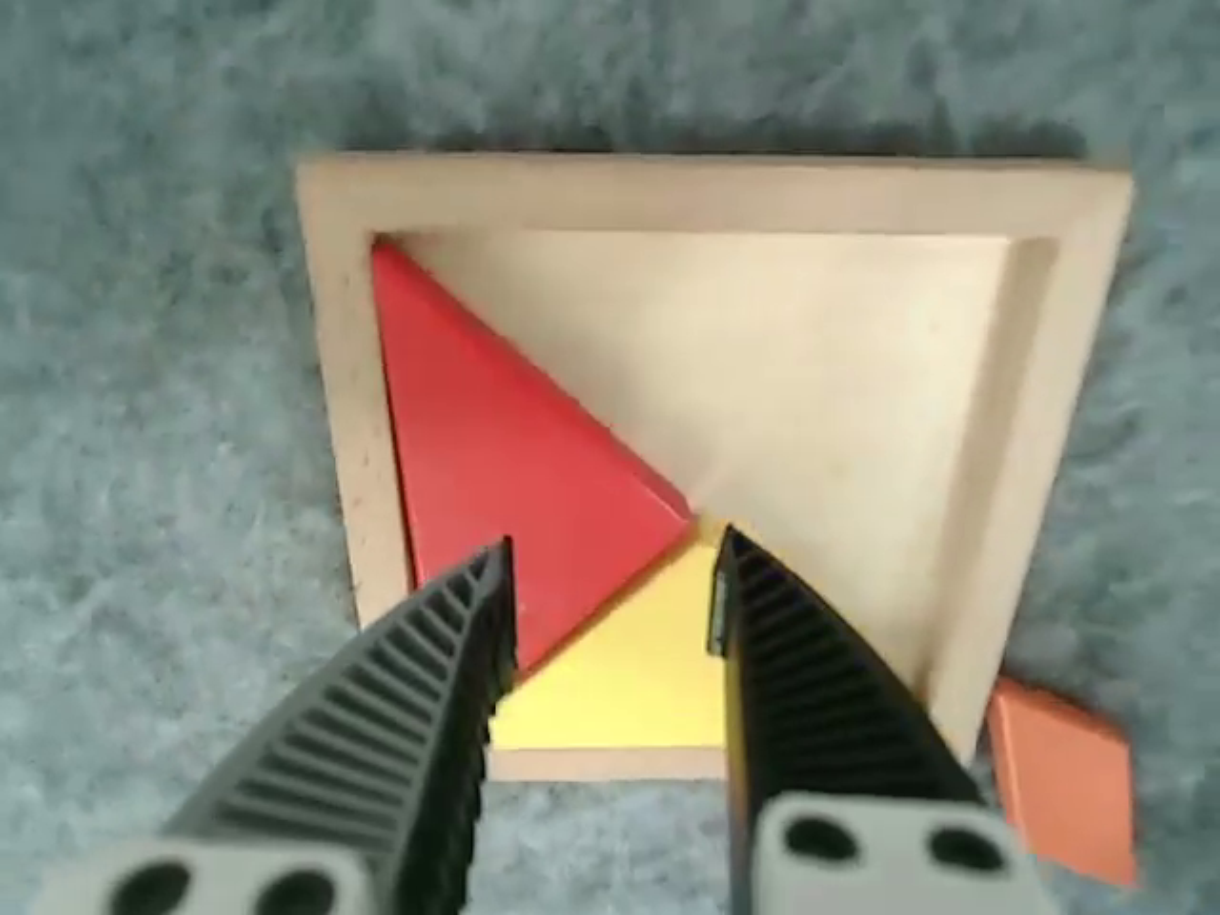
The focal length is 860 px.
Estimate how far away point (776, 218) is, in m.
0.133
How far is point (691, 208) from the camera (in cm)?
13.2
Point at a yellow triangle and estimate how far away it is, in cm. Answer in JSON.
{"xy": [633, 685], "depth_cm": 17.3}
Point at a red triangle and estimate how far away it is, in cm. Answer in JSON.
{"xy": [502, 456], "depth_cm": 15.0}
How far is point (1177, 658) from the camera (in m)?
0.183
